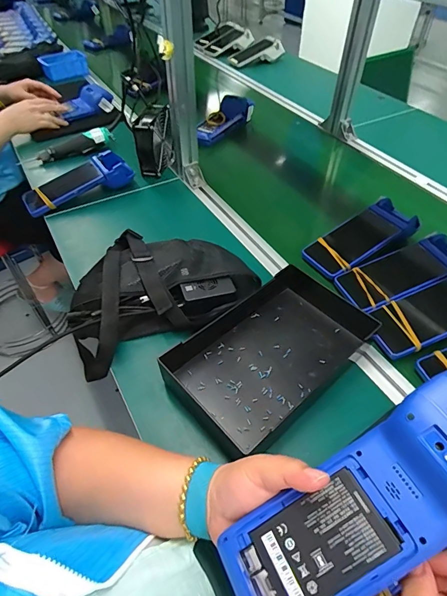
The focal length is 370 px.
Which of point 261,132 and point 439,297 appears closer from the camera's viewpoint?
point 439,297

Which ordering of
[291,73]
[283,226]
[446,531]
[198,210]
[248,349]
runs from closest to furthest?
[446,531] < [248,349] < [198,210] < [283,226] < [291,73]

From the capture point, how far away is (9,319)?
1.522 metres

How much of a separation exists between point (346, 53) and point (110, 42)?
1.093 m

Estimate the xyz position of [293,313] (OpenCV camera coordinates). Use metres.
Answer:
(0.107, 0.023, 0.571)

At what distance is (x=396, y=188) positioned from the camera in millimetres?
1047

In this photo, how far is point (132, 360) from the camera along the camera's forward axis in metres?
0.528

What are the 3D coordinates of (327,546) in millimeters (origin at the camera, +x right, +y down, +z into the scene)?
(72, 172, 259)

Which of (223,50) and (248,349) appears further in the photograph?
(223,50)

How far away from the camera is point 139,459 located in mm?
366

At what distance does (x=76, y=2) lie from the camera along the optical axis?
2139 millimetres

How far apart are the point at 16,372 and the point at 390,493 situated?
4.742ft

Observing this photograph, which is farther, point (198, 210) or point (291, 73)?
point (291, 73)

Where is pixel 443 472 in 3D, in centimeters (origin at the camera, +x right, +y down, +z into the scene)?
(13.7, 10.9, 23.4)

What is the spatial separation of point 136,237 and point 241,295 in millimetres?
206

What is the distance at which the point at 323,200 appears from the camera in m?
1.184

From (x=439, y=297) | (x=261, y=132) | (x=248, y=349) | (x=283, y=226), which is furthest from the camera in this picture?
(x=283, y=226)

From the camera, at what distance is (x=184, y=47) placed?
2.192ft

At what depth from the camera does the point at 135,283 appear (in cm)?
55.2

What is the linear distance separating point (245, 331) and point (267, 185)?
2.445 ft

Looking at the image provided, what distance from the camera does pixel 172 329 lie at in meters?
0.559

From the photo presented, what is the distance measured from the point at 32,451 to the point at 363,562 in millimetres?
278

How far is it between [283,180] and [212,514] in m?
1.063
